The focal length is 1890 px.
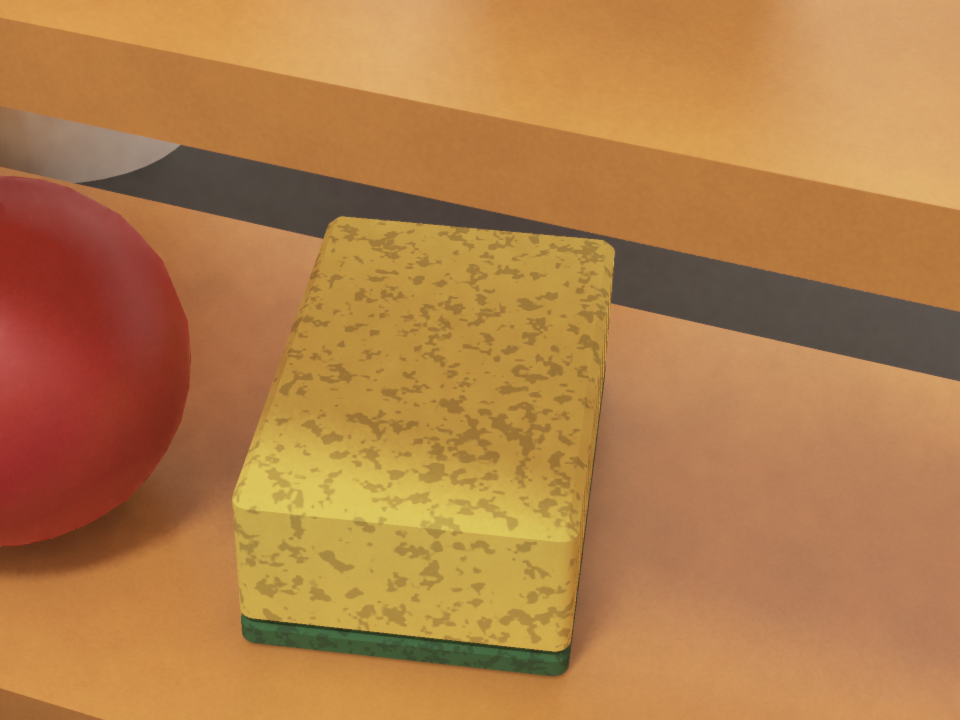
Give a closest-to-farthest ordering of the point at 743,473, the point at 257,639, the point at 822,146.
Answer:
1. the point at 822,146
2. the point at 257,639
3. the point at 743,473

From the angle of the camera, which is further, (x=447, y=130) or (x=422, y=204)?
(x=422, y=204)

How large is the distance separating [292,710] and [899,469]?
0.499 feet

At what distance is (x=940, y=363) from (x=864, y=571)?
4.03 inches

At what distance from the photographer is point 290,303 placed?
1.560 ft

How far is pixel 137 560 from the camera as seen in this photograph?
400 millimetres

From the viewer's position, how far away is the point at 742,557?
0.405 m

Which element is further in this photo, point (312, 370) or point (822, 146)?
point (312, 370)

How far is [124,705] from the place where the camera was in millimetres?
368

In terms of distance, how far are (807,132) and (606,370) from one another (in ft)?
0.676

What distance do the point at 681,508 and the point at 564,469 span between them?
2.32 inches

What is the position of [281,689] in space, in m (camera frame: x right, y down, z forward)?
(-0.039, 0.065, 0.372)

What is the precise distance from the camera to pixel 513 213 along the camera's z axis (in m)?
0.263

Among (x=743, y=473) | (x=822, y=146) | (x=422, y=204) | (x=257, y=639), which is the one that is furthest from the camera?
(x=422, y=204)

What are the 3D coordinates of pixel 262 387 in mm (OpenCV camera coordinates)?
(-52, 7, 448)

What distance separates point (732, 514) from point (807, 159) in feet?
0.587

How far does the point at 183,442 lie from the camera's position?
0.431 meters

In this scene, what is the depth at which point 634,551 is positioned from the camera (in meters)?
0.406

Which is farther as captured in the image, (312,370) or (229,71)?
(312,370)

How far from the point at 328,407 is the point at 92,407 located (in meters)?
0.047

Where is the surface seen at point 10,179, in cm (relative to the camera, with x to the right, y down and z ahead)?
(-9.7, -3.7, 38.9)

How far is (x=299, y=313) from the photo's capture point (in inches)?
16.06

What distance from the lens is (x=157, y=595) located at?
0.392 m
